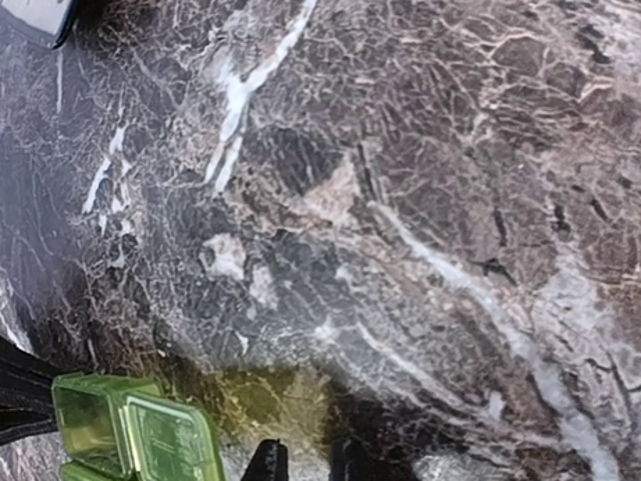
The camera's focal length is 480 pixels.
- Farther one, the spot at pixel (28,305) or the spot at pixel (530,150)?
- the spot at pixel (28,305)
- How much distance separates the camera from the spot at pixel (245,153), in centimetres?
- approx. 11.7 centimeters
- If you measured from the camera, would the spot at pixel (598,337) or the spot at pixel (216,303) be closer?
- the spot at pixel (598,337)
